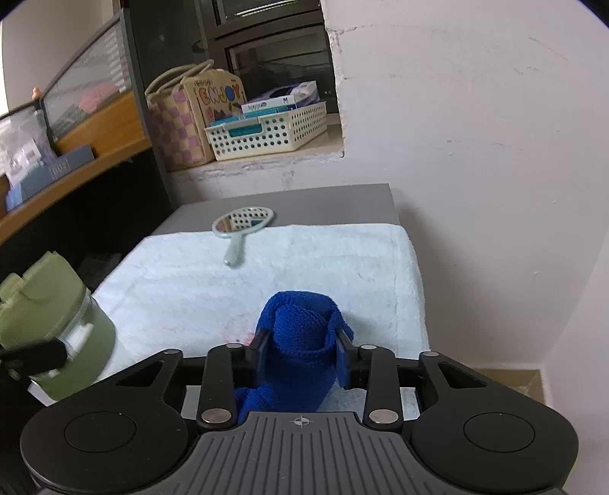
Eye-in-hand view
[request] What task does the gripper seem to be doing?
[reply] It seems to be using a bunched-up blue cloth to wipe a surface covered with a pale cloth.
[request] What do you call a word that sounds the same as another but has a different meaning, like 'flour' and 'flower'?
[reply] A homophone
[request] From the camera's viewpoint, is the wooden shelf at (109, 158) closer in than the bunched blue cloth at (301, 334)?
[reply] nope
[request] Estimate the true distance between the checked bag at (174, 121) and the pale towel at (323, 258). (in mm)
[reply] about 522 millimeters
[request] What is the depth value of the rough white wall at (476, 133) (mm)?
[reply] about 365 millimeters
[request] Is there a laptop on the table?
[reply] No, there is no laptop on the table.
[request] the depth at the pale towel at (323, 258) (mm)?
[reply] about 298 millimeters
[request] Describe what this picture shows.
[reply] A black gripper holds a bunched blue cloth over a grey table covered with a pale cloth, with a strainer-like tool on top, a green-lidded container to the left, and a basket and a checked bag on a ledge by a window.
